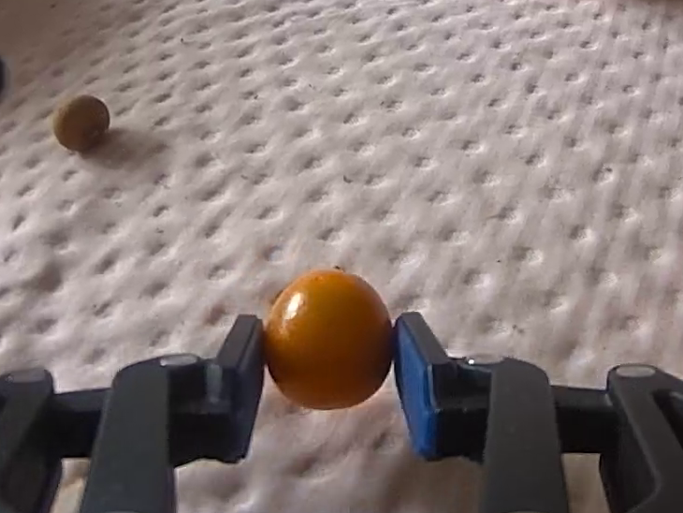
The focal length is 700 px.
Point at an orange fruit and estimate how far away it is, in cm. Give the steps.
Pixel: (328, 352)
Endpoints: (325, 270), (331, 409)
Size in pixels = √((331 − 325)² + (409 − 270)²) = 139 px
Actual size ≈ 2.7 cm
Depth = focal length × actual size / size in pixels = 700 × 2.7 / 139 = 13.6 cm
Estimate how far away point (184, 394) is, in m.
0.092
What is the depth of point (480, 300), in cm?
20.0
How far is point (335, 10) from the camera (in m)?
0.360
